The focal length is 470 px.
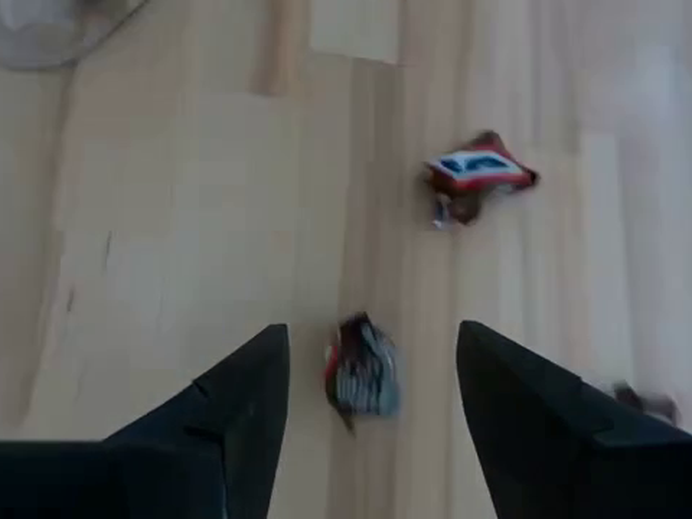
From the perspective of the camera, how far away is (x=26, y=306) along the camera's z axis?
0.162 metres

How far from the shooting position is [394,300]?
0.198 meters

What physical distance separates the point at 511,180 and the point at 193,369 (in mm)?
147

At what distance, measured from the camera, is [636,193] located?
0.239m

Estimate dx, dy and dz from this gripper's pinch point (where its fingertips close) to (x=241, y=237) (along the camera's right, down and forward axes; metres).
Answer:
(-0.046, -0.028, 0.077)

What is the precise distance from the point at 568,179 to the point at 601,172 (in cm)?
2.0

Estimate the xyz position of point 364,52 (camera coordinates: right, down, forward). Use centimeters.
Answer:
(0.8, -9.4, 21.4)

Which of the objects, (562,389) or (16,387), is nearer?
(562,389)

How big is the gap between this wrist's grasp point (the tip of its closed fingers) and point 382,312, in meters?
0.087

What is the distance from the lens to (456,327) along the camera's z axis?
203 mm

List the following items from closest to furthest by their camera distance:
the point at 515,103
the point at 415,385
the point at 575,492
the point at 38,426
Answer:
the point at 575,492 → the point at 38,426 → the point at 415,385 → the point at 515,103

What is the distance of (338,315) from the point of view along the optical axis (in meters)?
0.191

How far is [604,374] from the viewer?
218 mm

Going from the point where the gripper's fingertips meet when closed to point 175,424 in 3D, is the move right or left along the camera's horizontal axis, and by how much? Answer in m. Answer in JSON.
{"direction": "left", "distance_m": 0.027}

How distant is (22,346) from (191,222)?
0.074 metres

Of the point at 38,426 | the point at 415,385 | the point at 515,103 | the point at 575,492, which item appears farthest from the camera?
the point at 515,103

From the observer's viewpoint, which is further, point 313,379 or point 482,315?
point 482,315

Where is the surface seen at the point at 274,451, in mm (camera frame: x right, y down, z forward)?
(-14, 37, 89)

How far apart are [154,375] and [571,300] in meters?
0.183

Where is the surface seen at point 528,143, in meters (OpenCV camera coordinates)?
(0.086, -0.055, 0.228)

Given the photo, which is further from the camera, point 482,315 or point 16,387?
point 482,315

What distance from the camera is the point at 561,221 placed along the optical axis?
226 millimetres

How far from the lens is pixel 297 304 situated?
0.187m

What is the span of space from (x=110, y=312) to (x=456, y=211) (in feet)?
0.461

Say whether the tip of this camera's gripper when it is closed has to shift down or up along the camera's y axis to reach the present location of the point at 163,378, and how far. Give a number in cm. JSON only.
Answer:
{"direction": "down", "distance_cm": 2.5}

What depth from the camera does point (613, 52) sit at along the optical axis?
0.824 feet

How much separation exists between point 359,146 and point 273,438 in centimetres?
14.6
